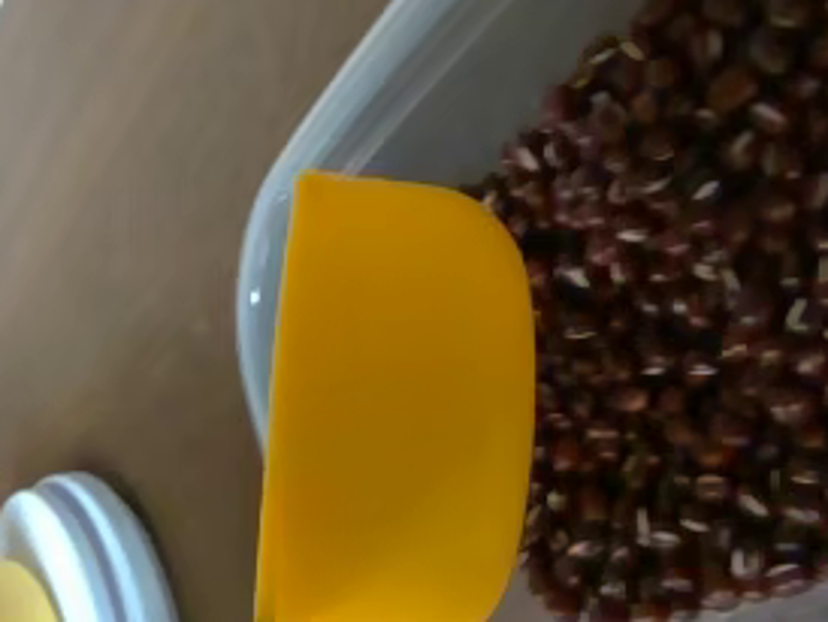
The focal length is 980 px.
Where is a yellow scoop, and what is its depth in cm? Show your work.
Position in the image: (403, 336)
Endpoints: (271, 418), (530, 438)
Size in pixels = sqrt((530 - 271)^2 + (438 - 418)^2) = 260 px
Real size: about 2.9 cm
Distance from the camera = focal length * real size / size in pixels = 980 * 2.9 / 260 = 10.9 cm
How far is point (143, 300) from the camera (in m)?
0.412
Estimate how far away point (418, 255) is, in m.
0.113
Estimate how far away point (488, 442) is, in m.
0.108
